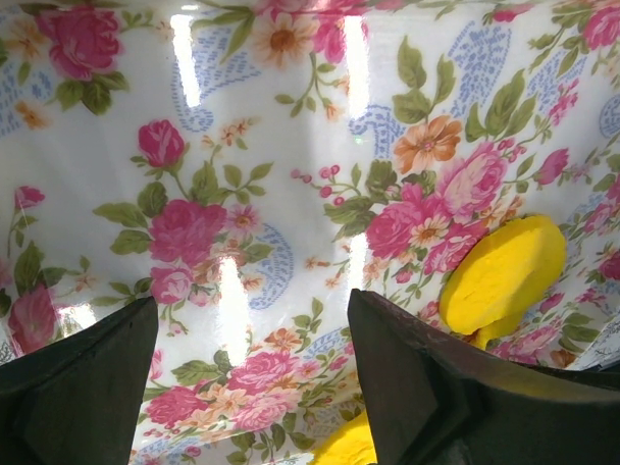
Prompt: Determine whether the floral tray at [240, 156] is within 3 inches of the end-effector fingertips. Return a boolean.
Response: True

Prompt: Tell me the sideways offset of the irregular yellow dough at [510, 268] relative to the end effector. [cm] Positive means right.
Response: 11.2

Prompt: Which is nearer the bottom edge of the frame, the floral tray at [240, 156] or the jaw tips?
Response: The jaw tips

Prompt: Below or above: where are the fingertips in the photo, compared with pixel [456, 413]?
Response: Above

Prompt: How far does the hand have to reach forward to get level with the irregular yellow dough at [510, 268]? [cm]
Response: 3.3

